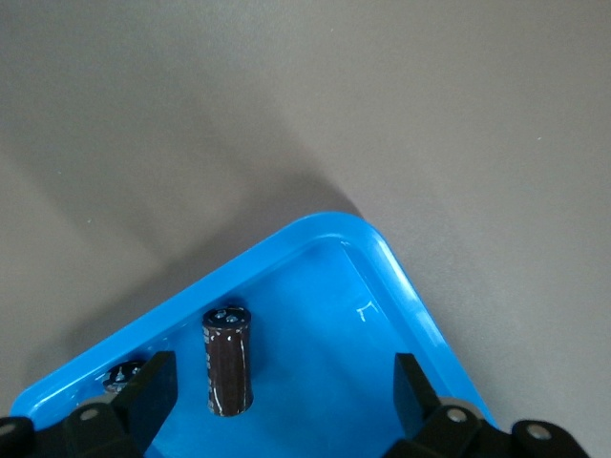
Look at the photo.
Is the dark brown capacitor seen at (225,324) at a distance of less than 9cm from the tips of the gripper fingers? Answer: yes
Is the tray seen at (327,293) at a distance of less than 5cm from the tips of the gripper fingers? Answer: no
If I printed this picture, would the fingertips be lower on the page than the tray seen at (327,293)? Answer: yes
